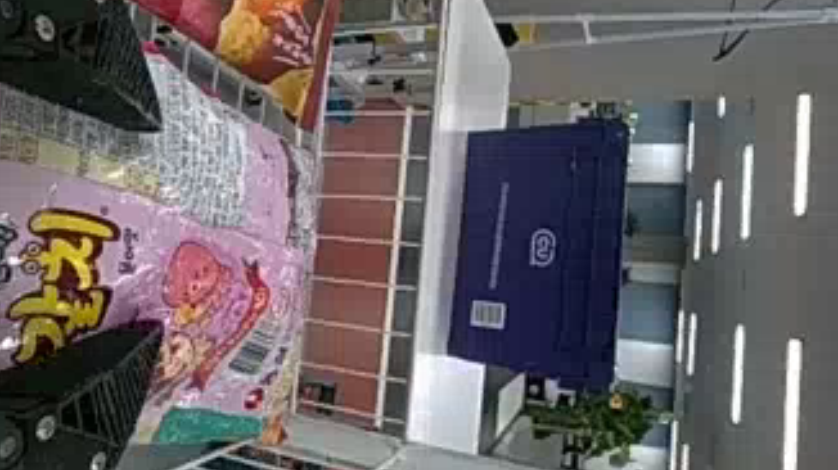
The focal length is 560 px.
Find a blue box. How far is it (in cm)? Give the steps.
Pixel: (546, 181)
Opposite edges: (530, 371), (549, 128)
Size in pixels = √((549 - 530)² + (371 - 128)²) = 244 px
Real size ≈ 49.4 cm
Distance from the camera = focal length × real size / size in pixels = 560 × 49.4 / 244 = 113.4 cm
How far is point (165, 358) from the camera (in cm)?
20.9
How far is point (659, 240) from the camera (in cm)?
876.0
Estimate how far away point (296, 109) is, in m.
0.34
